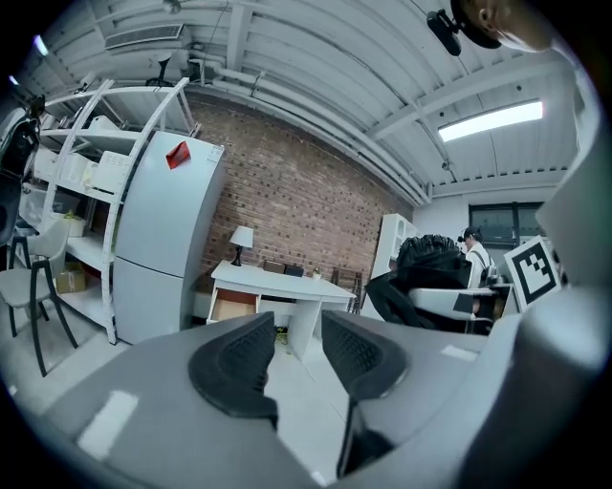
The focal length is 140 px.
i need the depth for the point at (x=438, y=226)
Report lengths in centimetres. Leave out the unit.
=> 237.2
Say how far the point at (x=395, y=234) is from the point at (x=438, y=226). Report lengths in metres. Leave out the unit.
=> 1.423
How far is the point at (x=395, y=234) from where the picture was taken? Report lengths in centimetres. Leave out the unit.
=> 204.6
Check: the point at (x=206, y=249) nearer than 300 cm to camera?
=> Yes
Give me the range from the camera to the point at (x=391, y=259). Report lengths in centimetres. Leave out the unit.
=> 203.9
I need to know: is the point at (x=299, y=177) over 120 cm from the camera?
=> Yes
